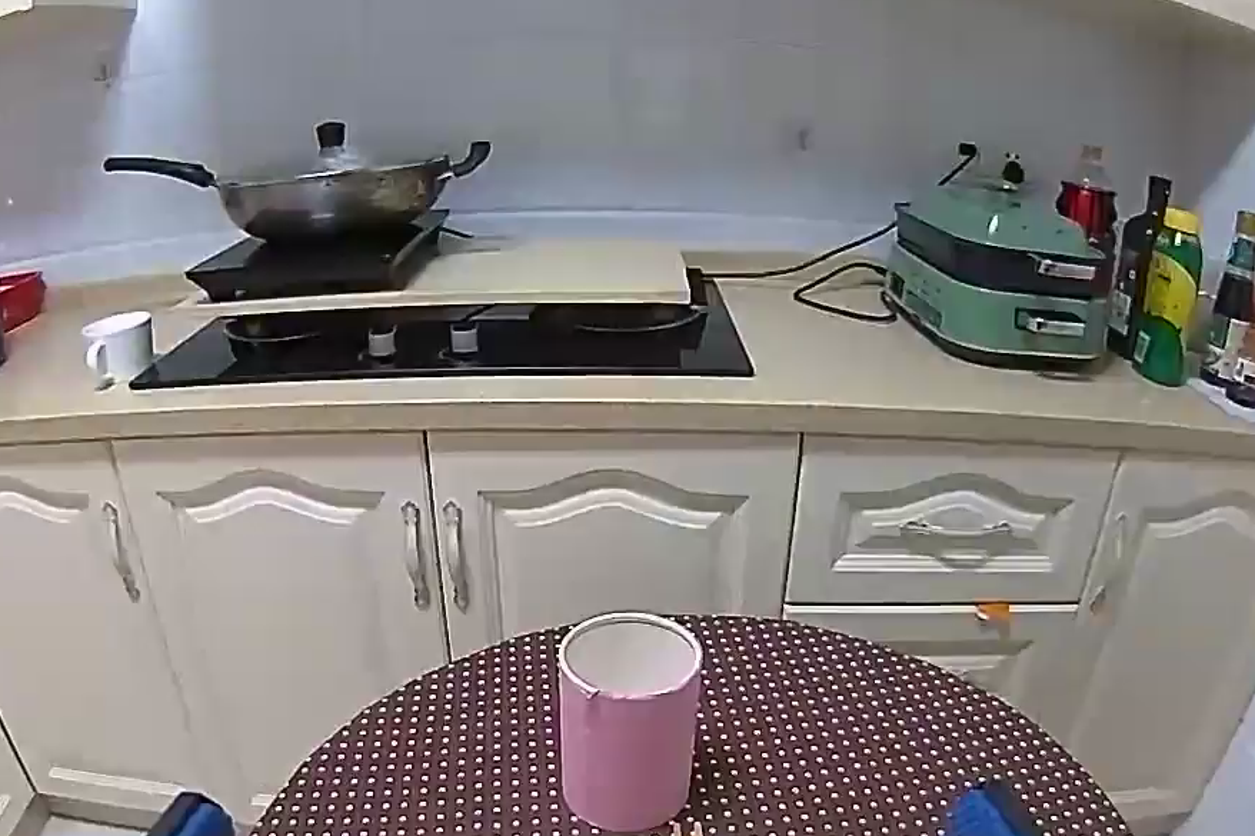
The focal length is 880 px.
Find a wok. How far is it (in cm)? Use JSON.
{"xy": [328, 195], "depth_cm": 97.2}
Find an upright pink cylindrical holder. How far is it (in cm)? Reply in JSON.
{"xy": [632, 719], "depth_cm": 46.2}
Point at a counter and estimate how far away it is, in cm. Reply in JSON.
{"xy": [872, 386], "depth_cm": 92.5}
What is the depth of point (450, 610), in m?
1.032
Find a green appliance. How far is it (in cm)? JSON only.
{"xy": [999, 279], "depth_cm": 93.8}
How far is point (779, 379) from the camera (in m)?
0.936
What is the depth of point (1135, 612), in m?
1.004
